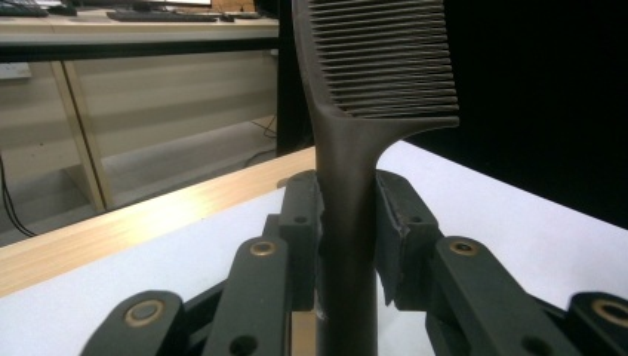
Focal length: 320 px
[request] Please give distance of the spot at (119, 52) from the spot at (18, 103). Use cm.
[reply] Approximately 47.6 centimetres.
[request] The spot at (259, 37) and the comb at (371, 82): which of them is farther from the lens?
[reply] The spot at (259, 37).
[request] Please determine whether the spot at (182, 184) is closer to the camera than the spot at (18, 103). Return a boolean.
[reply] False
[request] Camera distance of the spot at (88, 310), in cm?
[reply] Approximately 24.8 centimetres.
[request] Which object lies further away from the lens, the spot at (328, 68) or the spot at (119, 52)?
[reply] The spot at (119, 52).
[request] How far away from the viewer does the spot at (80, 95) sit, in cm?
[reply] Approximately 113.0 centimetres.
